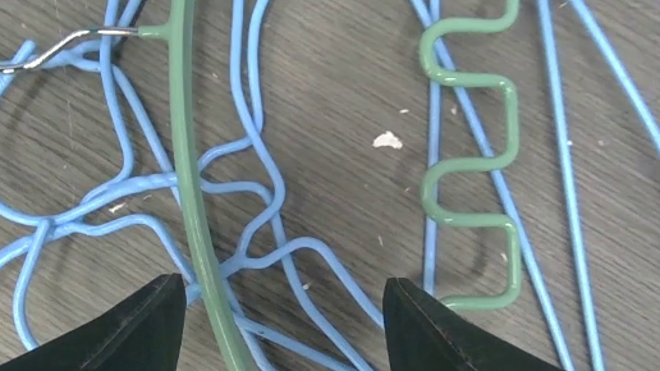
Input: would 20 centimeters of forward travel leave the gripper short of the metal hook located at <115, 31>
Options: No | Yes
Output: No
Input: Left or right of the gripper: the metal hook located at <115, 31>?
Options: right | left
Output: left
